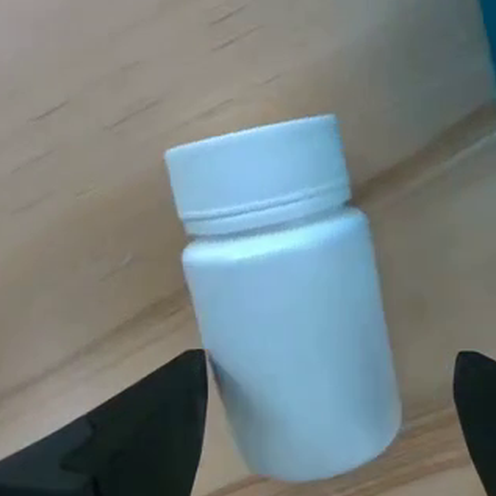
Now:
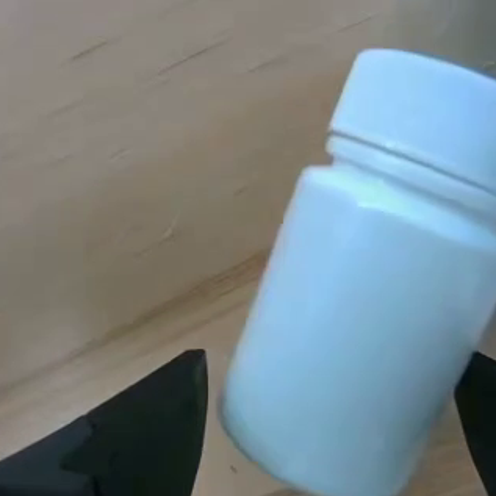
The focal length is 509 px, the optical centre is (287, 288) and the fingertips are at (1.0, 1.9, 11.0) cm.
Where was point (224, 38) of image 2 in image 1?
[163, 95]
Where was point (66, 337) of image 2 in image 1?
[52, 349]
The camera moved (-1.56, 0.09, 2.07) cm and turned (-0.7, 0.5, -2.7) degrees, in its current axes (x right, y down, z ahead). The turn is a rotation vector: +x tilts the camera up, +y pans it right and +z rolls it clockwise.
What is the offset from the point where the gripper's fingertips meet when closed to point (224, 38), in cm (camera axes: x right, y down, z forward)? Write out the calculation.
In image 1: (163, 95)
Lens distortion: small
With the camera's turn undone = (163, 95) rotated by (0.7, -0.5, 2.7) degrees = (167, 82)
Shift in x = 167 - 224 = -57 px
Pixels from centre = 167 - 287 = -120 px
Depth = (focal length · move right - pixels from centre · move ahead) / shift = (509 · (-1.56) - (-120) · 2.07) / (-57) = (-794.04 - (-248.4)) / (-57) = -545.64 / (-57) = 9.6 cm
Right of the camera = (x - centre x) · depth / focal length = (224 - 287) · 9.6 / 509 = -1.2 cm
Down from the camera = (y - centre y) · depth / focal length = (38 - 288) · 9.6 / 509 = -4.7 cm
From the fingertips = (right, down, depth) - fingertips = (-1.2, -4.7, 9.6) - (1.0, 1.9, 11.0) = (-2.2, -6.6, -1.4) cm
Between the fingers? no
